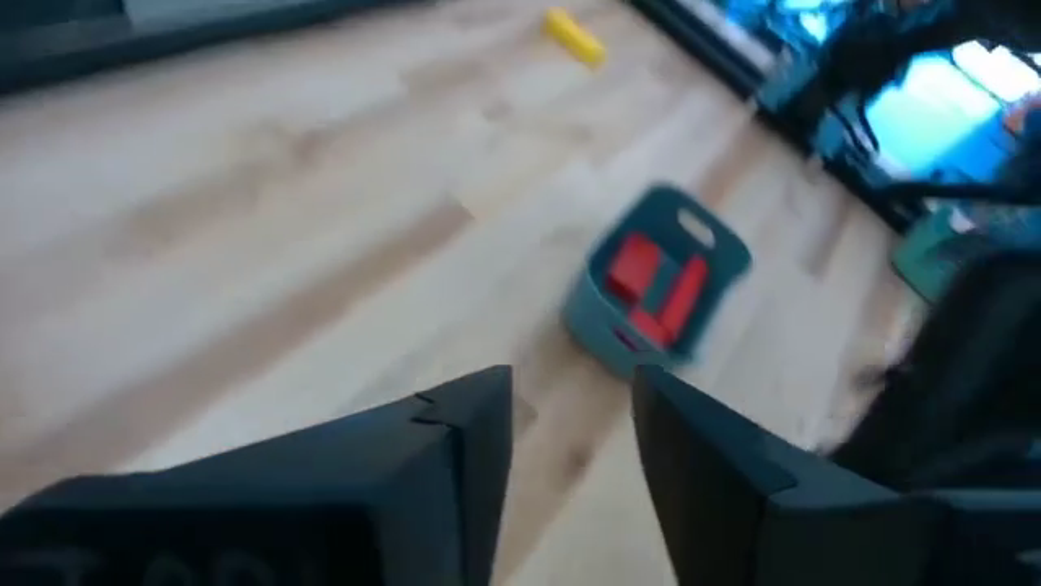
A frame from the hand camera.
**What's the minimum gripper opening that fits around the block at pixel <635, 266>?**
The estimated width of the block at pixel <635, 266> is 1.4 in.

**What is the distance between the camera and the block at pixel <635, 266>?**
The depth at the block at pixel <635, 266> is 16.7 in.

